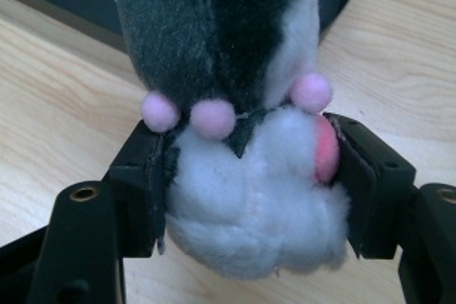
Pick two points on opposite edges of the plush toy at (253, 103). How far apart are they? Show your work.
Actual size ≈ 4.8 cm
Edge pixels: (144, 119), (331, 93)
Size in the image = √((331 - 144)² + (119 - 93)²) = 189 px
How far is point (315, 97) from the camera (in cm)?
8.0
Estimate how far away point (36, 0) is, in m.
0.20
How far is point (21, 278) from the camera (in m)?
0.06
